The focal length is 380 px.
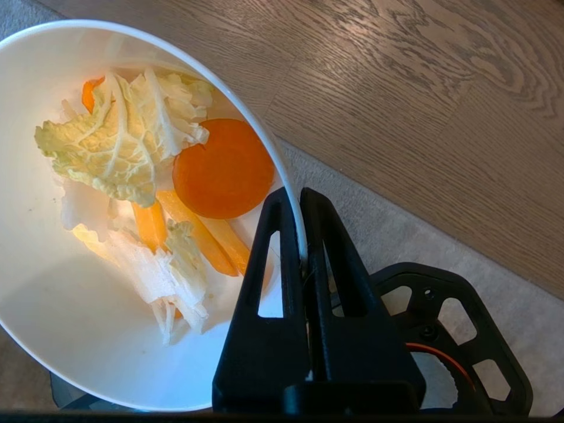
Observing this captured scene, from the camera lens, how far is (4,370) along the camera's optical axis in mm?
893

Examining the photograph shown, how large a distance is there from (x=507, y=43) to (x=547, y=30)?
0.221ft

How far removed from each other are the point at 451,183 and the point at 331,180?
236mm

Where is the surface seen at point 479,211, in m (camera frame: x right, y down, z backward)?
(0.396, -0.001, -0.770)

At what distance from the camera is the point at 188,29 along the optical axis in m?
0.683

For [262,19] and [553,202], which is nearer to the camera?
[262,19]

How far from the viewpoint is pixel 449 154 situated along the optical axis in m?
0.741

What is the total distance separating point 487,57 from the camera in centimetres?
69.2

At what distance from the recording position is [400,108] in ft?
2.358

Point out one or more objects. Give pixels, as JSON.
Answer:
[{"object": "dish", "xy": [7, 265]}]

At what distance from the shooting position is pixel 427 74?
2.302 feet

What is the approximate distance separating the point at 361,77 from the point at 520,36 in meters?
0.285

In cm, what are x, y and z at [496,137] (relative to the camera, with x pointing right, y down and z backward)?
(40.8, -14.2, -73.0)

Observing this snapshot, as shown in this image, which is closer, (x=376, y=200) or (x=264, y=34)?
(x=264, y=34)

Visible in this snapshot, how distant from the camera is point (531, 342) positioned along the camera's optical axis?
33.31 inches

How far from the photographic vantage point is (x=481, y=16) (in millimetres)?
673

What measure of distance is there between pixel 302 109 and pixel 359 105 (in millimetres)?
106
